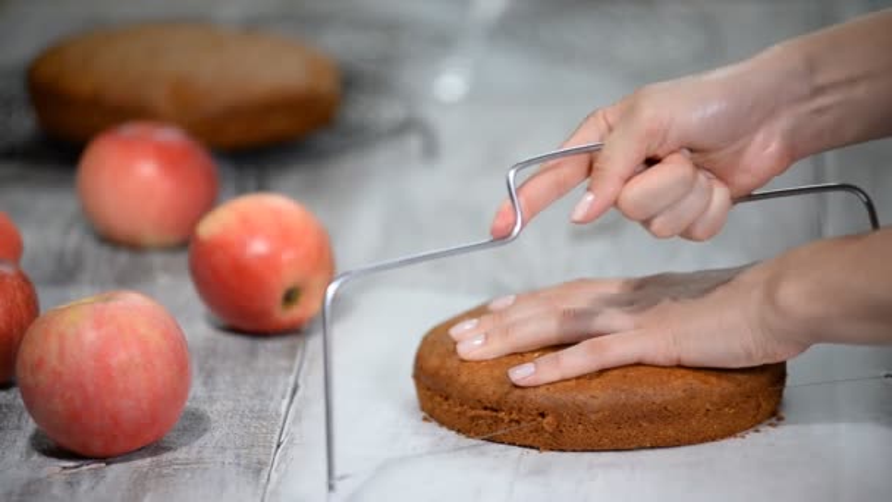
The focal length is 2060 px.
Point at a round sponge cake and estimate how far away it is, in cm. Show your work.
Pixel: (590, 399)
Endpoints: (417, 391), (775, 411)
Apparent size = sqrt((775 - 417)**2 + (411 - 391)**2) = 359 px
True size ~ 16.3 cm
Depth = focal length * true size / apparent size = 2060 * 16.3 / 359 = 93.5 cm
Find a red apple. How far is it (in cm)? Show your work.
Pixel: (104, 373)
Endpoints: (21, 389), (188, 357)
Apparent size = sqrt((188 - 21)**2 + (389 - 357)**2) = 170 px
True size ~ 7.7 cm
Depth = focal length * true size / apparent size = 2060 * 7.7 / 170 = 93.3 cm
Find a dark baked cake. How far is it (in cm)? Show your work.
Pixel: (184, 84)
Endpoints: (28, 78), (339, 87)
Apparent size = sqrt((339 - 28)**2 + (87 - 78)**2) = 311 px
True size ~ 20.8 cm
Depth = focal length * true size / apparent size = 2060 * 20.8 / 311 = 137.8 cm
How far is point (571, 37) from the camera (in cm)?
163.5
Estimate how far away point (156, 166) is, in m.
1.230
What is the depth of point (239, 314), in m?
1.099
